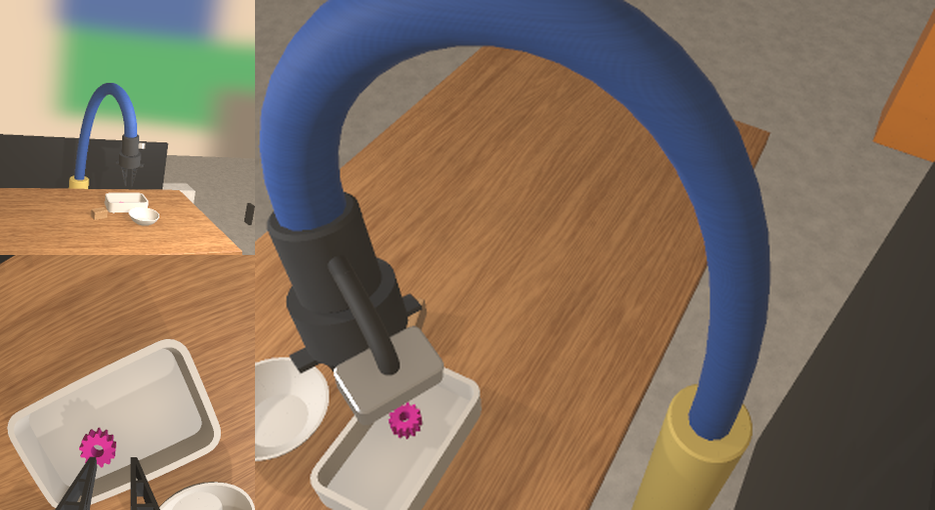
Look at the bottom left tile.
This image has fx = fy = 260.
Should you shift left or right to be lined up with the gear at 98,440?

Left

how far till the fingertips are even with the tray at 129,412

8.4 centimeters

